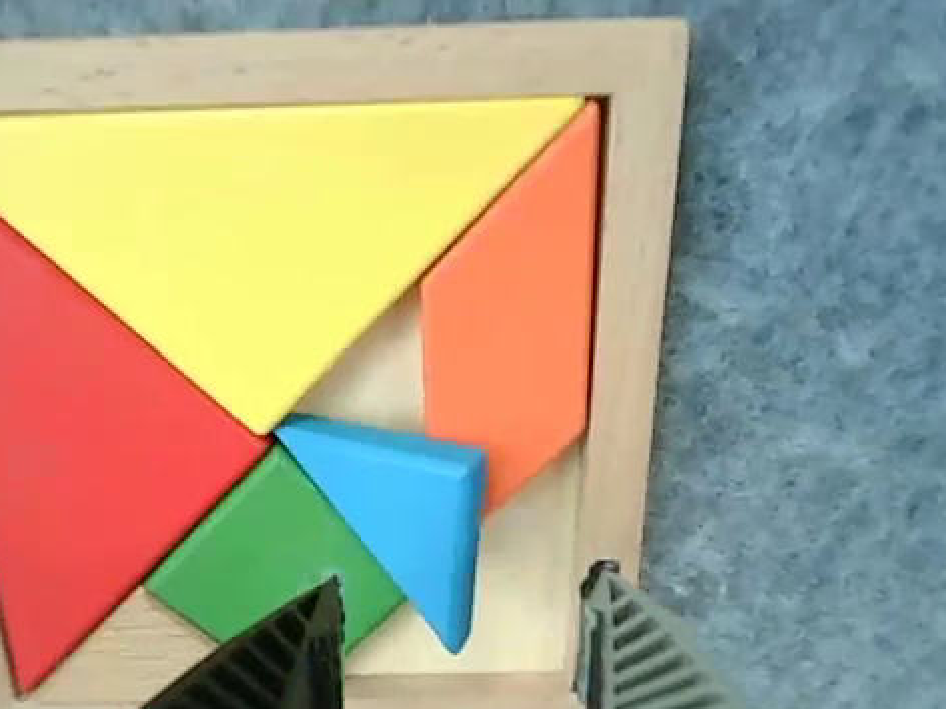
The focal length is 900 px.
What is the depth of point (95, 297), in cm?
13.7
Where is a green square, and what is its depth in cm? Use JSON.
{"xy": [275, 537], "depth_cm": 15.3}
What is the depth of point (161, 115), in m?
0.127
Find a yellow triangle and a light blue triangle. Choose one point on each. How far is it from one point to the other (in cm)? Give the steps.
Yellow triangle: at (247, 237), depth: about 13.3 cm
Light blue triangle: at (407, 491), depth: about 14.2 cm
Difference across the image: about 4.4 cm
Depth difference = 14.2 - 13.3 = 0.9 cm
Total distance = sqrt(difference across the image^2 + depth difference^2) = sqrt(4.4^2 + 0.9^2) = 4.5 cm
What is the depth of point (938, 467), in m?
0.156
